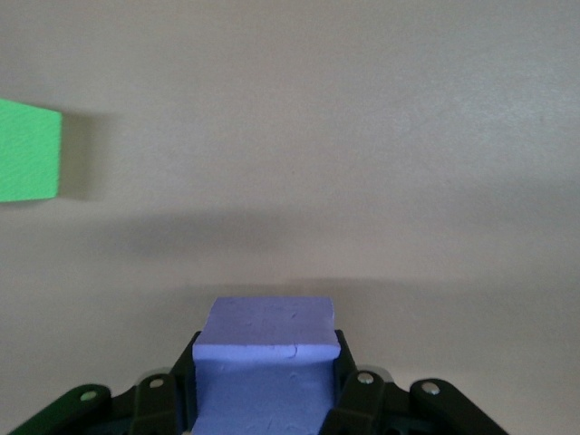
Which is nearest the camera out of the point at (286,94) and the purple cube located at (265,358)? purple cube located at (265,358)
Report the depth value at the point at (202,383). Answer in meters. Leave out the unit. 0.126
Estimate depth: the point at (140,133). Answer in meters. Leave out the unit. 0.234
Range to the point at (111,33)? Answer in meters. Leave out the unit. 0.229
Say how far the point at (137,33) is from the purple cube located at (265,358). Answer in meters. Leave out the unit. 0.219
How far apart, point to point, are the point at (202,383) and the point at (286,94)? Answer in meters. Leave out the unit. 0.171
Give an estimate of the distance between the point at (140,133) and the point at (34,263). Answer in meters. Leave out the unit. 0.126
